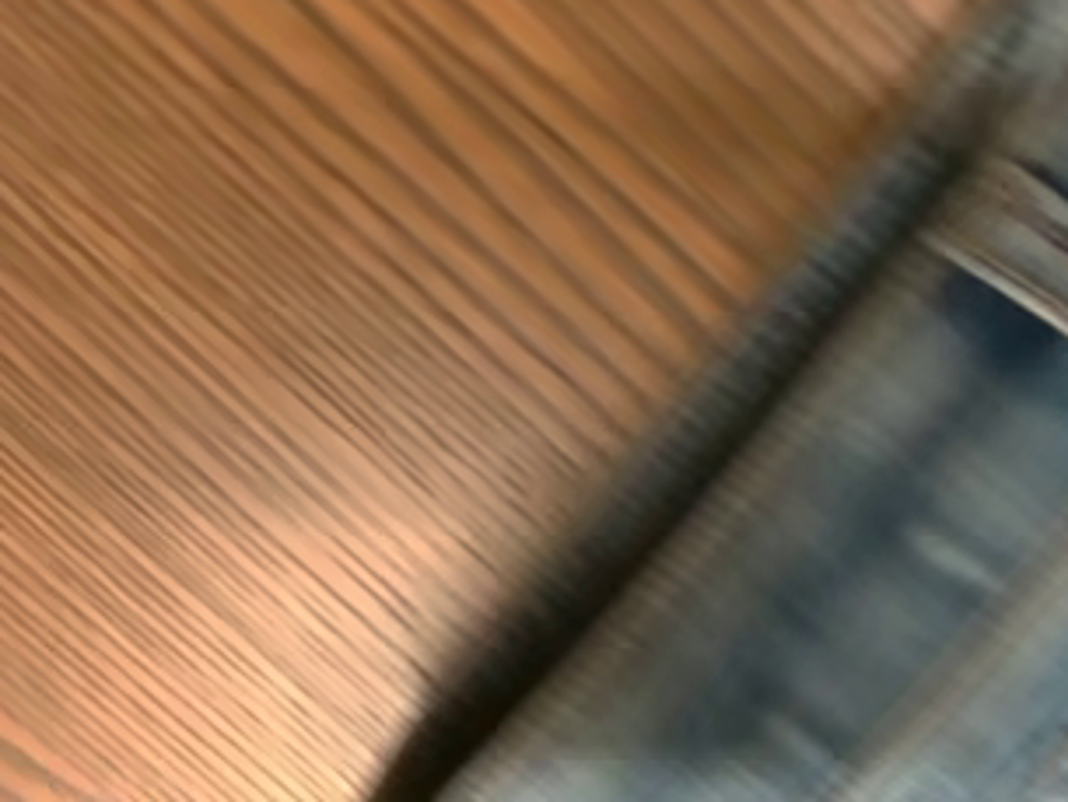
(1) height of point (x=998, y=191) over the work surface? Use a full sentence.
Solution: Measured up from the work surface, point (x=998, y=191) is at 1.2 in.
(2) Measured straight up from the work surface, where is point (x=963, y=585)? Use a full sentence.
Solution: Measured up from the work surface, point (x=963, y=585) is at 1.7 in.
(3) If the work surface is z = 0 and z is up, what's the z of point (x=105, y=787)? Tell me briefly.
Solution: Point (x=105, y=787) is 0.0 in above the work surface.
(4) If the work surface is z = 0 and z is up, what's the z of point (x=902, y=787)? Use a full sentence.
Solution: Relative to the work surface, the height of point (x=902, y=787) is 1.7 in.
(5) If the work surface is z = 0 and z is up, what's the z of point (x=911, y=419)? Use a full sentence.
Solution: Measured up from the work surface, point (x=911, y=419) is at 1.4 in.
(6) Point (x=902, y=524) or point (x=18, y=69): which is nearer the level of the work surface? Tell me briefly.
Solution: The one that's lower is point (x=18, y=69).
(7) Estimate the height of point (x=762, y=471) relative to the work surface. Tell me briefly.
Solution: Point (x=762, y=471) is 1.3 in above the work surface.
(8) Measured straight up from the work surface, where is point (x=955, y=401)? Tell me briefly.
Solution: Point (x=955, y=401) is 1.5 in above the work surface.
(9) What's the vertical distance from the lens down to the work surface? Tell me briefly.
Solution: The lens's height over the work surface is 6.8 in.
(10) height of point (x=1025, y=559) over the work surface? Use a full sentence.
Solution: Measured up from the work surface, point (x=1025, y=559) is at 1.7 in.
